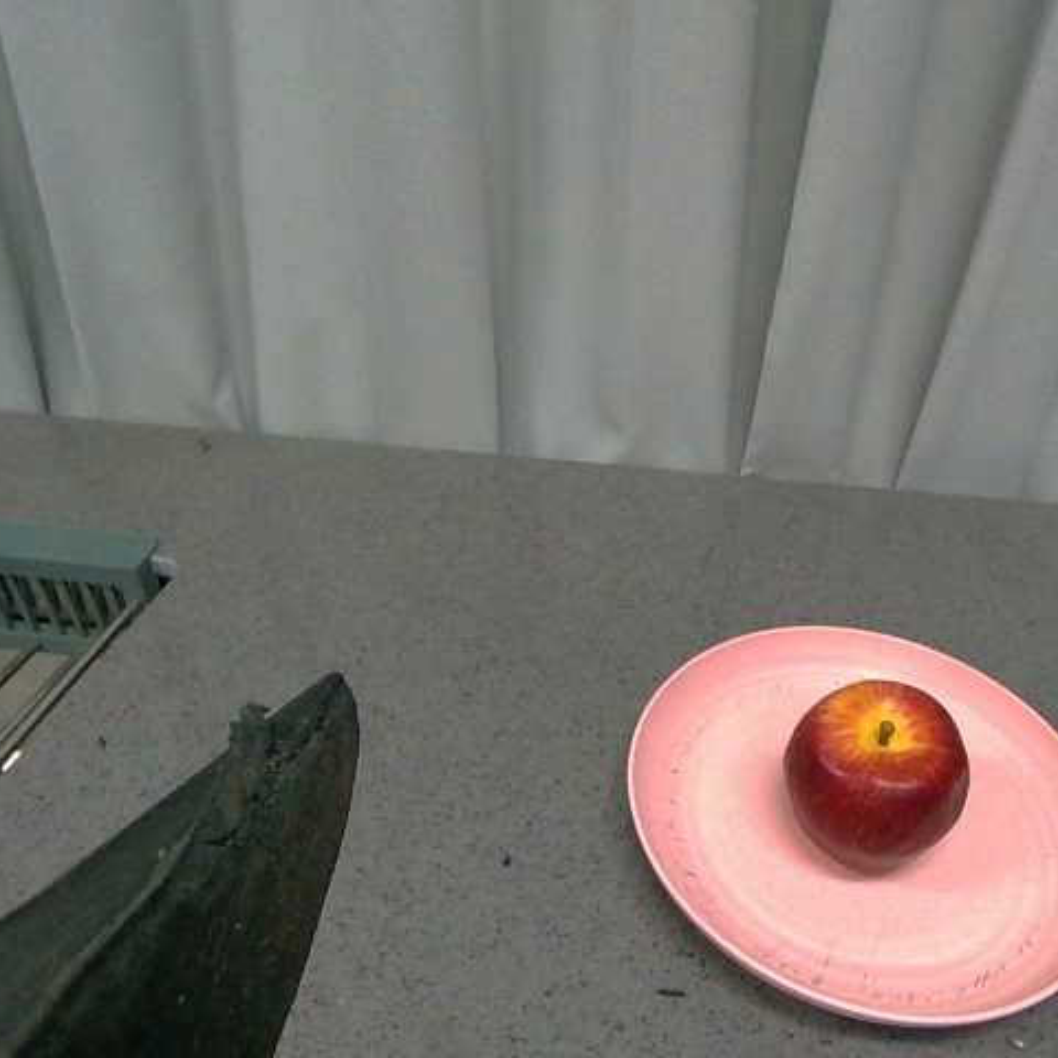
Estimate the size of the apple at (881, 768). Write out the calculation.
Actual size ≈ 8.1 cm
Endpoints: (795, 818), (954, 727)
Size in the image = √((954 − 795)² + (818 − 727)²) = 183 px
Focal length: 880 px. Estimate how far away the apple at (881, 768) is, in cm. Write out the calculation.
Depth = focal length × actual size ÷ size in the image = 880 × 8.1 ÷ 183 = 39.0 cm
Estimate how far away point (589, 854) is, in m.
0.415
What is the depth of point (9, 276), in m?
0.714
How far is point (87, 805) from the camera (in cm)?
42.8
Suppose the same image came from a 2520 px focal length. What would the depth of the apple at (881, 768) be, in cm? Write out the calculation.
Depth = focal length × actual size ÷ size in the image = 2520 × 8.1 ÷ 183 = 111.5 cm
